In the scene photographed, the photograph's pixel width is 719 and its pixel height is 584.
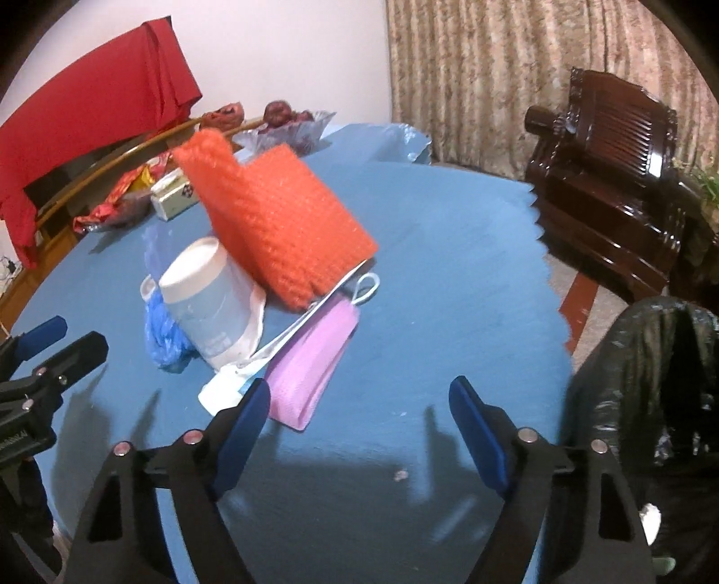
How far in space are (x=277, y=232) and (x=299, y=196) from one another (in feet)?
0.17

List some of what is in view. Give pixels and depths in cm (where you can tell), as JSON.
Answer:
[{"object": "pink face mask", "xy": [312, 371], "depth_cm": 14.9}, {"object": "black-lined trash bin", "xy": [652, 404]}]

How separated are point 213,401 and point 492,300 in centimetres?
20.4

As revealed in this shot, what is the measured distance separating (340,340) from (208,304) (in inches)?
3.31

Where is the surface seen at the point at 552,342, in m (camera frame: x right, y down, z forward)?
(0.139, 0.026, 0.162)

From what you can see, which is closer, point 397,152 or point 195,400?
point 195,400

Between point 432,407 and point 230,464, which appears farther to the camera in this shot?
point 432,407

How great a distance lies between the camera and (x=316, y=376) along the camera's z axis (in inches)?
5.90

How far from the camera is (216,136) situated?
0.11 meters

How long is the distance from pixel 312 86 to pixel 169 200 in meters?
1.76

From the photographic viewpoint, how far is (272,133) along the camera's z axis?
487 millimetres

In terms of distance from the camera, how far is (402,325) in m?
0.19

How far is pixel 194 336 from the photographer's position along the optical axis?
152mm

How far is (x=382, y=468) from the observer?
123 millimetres

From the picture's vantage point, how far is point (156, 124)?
2.515 ft

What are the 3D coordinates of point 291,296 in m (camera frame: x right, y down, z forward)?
(-0.048, -0.007, 0.193)

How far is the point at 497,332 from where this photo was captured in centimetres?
17.5

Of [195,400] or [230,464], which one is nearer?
[230,464]
